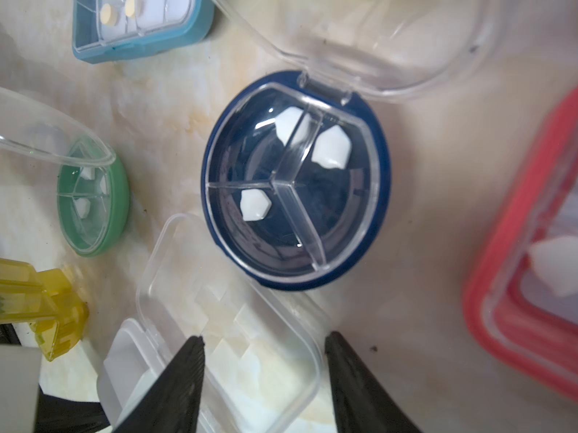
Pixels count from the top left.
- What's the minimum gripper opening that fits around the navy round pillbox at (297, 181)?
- 7.4 cm.
